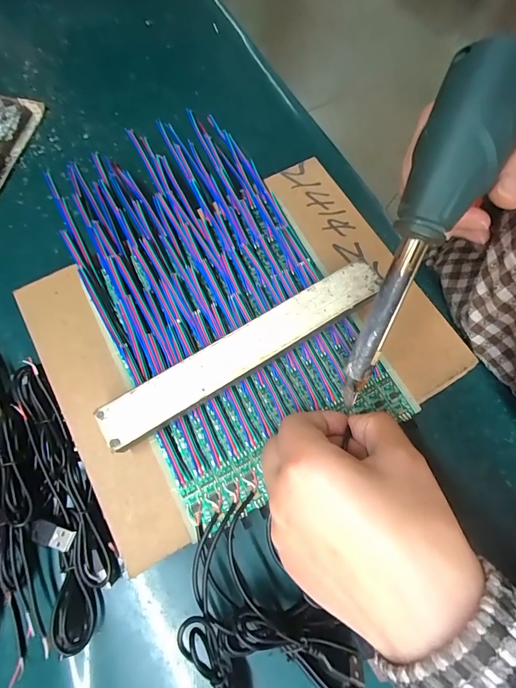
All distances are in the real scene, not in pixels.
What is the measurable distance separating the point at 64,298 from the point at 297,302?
167mm

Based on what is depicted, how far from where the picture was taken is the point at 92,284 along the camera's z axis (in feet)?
0.813

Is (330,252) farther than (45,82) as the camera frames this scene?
No

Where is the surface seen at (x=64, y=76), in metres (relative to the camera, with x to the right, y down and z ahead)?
(-0.203, -0.279, 0.372)

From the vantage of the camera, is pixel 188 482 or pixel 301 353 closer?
pixel 188 482

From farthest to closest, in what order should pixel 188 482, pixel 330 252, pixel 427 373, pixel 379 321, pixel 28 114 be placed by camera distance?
pixel 28 114 → pixel 330 252 → pixel 427 373 → pixel 188 482 → pixel 379 321

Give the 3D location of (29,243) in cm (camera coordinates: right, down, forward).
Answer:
(-19.8, -8.7, 30.9)

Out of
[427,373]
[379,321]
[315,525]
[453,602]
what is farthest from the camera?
[427,373]

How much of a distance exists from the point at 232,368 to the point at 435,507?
12.7 centimetres

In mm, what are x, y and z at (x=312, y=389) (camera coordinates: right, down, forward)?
(37, 30, 240)

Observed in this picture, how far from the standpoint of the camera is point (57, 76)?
37.1 cm

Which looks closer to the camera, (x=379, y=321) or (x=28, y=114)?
(x=379, y=321)

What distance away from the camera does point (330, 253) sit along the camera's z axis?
27.5cm

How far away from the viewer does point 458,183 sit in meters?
0.171

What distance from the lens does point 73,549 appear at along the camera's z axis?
227mm

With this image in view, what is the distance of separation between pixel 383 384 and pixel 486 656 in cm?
14.8

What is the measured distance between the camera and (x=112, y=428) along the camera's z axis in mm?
206

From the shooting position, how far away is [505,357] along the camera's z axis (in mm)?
253

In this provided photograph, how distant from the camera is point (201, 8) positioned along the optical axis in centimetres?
40.6

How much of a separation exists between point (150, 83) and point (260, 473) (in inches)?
16.46

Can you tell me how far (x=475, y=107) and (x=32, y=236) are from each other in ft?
1.087

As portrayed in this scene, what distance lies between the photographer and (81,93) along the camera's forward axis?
37.1cm

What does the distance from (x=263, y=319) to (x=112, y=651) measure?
8.83 inches
